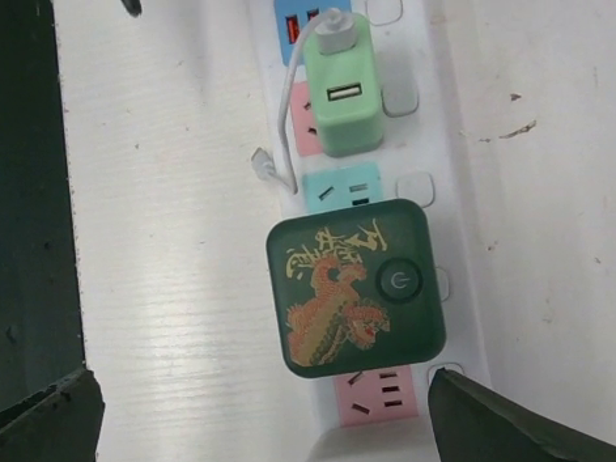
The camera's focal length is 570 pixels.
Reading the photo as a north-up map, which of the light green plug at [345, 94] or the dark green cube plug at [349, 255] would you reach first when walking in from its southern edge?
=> the dark green cube plug
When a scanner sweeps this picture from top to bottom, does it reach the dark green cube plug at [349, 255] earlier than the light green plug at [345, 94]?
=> no
